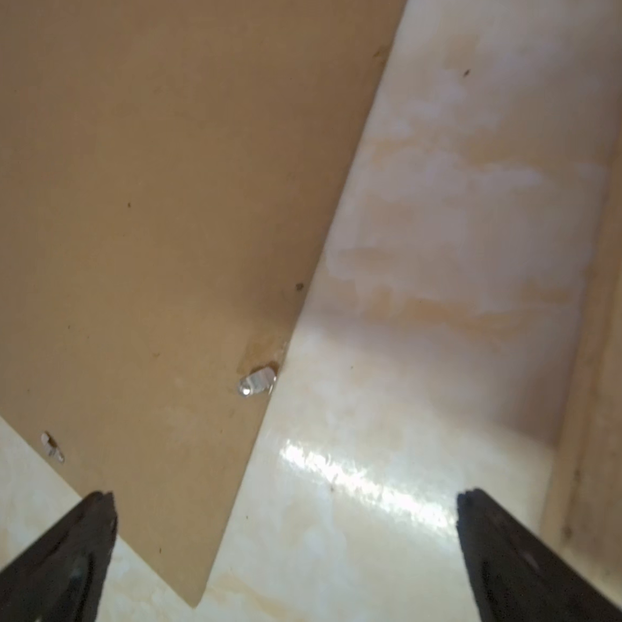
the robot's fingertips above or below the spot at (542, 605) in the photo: above
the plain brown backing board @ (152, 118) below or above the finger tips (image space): above
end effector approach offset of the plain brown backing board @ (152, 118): 12.6 centimetres
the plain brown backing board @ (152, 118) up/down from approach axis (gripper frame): up by 8.5 centimetres
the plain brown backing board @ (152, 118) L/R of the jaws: left
